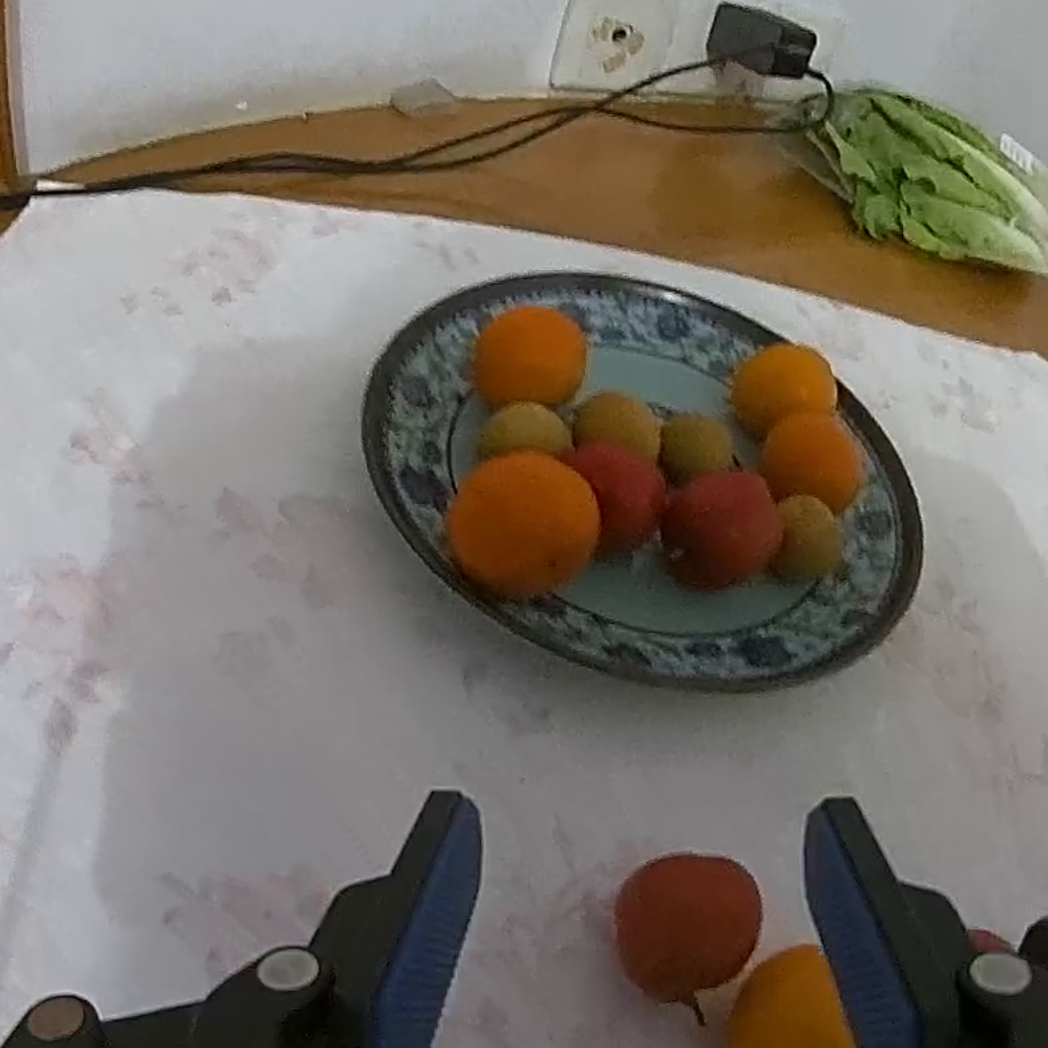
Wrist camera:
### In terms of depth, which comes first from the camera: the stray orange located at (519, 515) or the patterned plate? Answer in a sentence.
It's the stray orange.

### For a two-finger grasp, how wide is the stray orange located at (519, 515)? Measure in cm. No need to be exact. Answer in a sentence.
It's about 4 centimetres across.

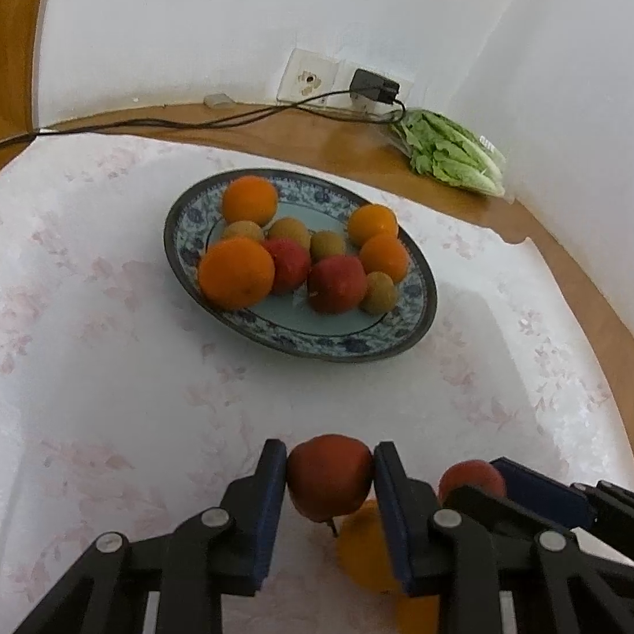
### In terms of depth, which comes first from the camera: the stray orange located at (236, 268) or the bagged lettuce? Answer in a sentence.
It's the stray orange.

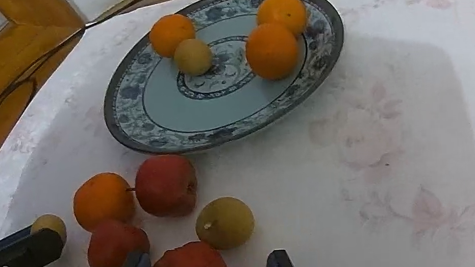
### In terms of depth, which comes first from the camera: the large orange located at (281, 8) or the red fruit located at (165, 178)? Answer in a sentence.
It's the red fruit.

